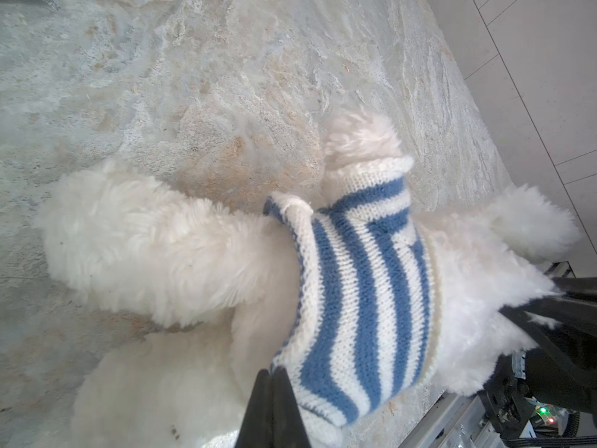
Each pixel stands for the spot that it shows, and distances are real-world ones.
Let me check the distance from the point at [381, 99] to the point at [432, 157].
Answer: Approximately 119 millimeters
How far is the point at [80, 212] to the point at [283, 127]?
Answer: Approximately 220 millimeters
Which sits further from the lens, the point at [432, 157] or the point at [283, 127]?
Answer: The point at [432, 157]
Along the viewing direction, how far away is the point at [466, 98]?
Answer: Approximately 556 millimeters
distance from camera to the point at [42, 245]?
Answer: Approximately 149 millimeters
